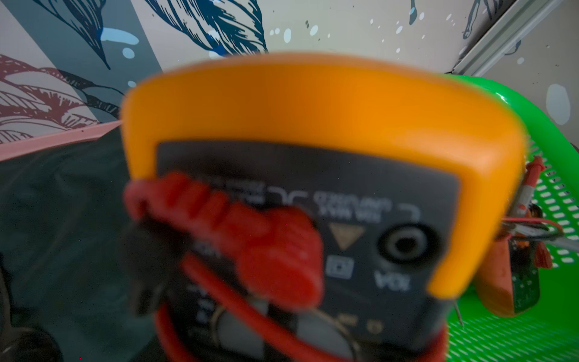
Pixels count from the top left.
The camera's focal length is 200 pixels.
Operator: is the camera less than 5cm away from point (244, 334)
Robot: no
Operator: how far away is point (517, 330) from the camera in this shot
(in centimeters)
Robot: about 19.6cm
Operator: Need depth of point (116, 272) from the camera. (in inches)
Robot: about 7.3in
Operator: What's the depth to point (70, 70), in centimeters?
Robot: about 19.7cm
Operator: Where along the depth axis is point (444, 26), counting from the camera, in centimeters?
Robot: about 34.9cm
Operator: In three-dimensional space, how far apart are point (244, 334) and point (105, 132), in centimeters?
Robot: about 28.5cm
